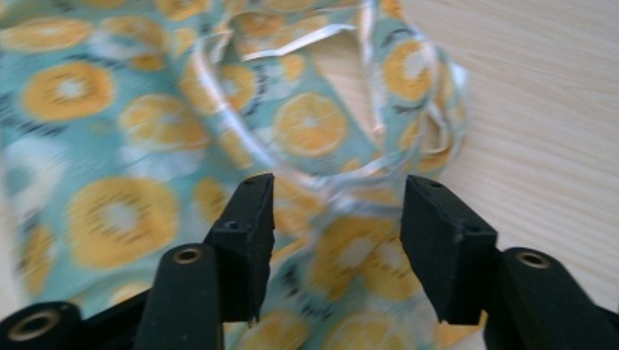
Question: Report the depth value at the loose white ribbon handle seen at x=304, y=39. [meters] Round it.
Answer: Approximately 0.27 m.

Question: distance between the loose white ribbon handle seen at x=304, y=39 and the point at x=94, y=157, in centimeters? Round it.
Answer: Approximately 18 cm.

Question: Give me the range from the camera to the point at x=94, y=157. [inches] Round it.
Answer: Approximately 7 in.

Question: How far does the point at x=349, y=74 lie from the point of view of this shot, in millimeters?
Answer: Approximately 267 mm.

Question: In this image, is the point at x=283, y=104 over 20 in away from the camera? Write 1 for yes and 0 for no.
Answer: 0

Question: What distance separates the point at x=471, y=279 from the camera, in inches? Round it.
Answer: Approximately 3 in.

